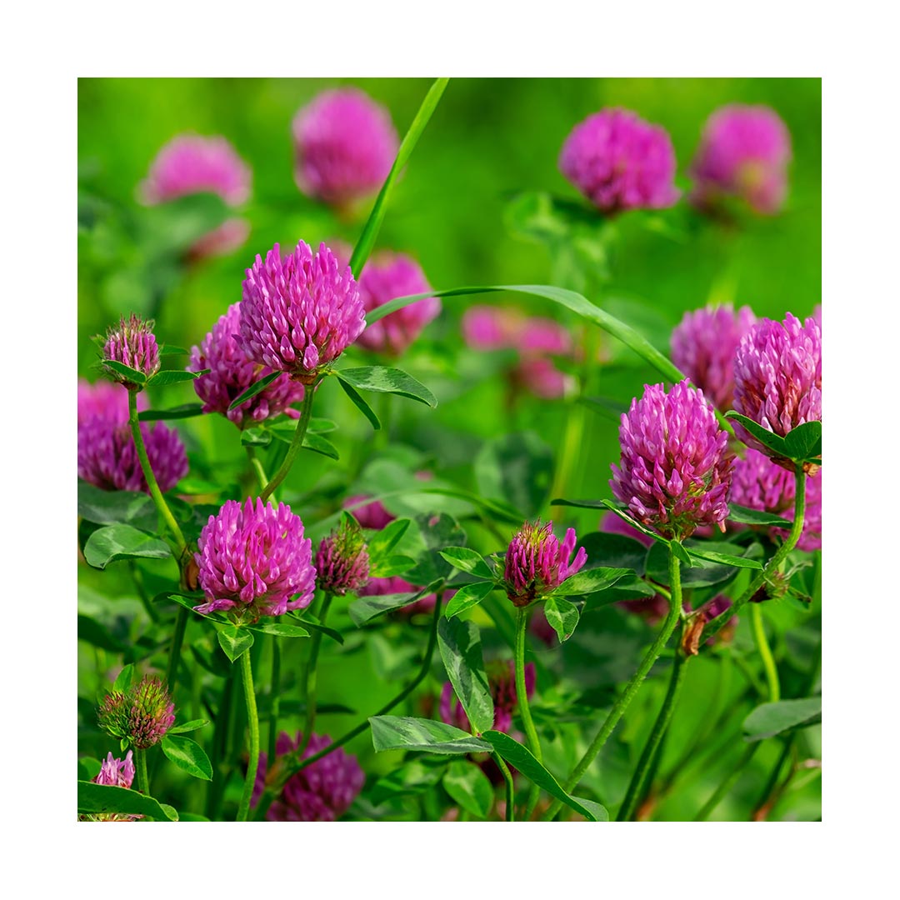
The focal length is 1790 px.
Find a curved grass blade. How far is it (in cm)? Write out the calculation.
Location: (392, 177)
Opposite edges: (353, 277), (440, 78)
Span in the image = √((440 − 353)² + (277 − 78)²) = 217 px
Real span ≈ 4.6 cm
Depth = focal length × real span ÷ span in the image = 1790 × 4.6 ÷ 217 = 37.9 cm
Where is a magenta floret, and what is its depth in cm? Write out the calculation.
Location: (672, 462)
Opposite edges: (660, 384), (682, 537)
Span in the image = √((682 − 660)² + (537 − 384)²) = 155 px
Real span ≈ 2.9 cm
Depth = focal length × real span ÷ span in the image = 1790 × 2.9 ÷ 155 = 33.5 cm
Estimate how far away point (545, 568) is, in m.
0.33
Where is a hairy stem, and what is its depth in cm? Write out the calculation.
Location: (632, 682)
Opposite edges: (551, 817), (681, 569)
Span in the image = √((681 − 551)² + (817 − 569)²) = 280 px
Real span ≈ 5.3 cm
Depth = focal length × real span ÷ span in the image = 1790 × 5.3 ÷ 280 = 33.9 cm
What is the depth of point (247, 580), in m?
0.33
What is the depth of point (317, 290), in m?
0.33
